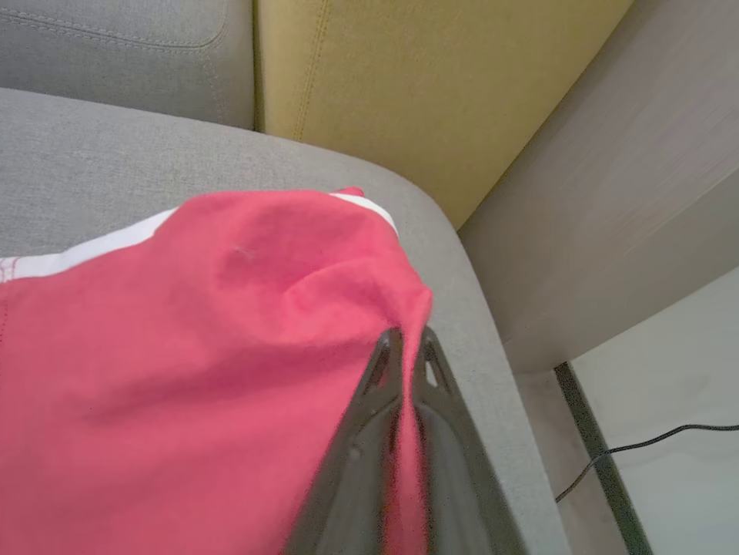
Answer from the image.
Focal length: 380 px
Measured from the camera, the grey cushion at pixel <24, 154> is 23.1 cm away.
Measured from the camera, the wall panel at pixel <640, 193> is 38.3 cm away.
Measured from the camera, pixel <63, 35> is 36.7 cm away.
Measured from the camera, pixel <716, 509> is 48.2 cm away.
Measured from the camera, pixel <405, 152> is 44.5 cm away.
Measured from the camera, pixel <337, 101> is 40.1 cm away.
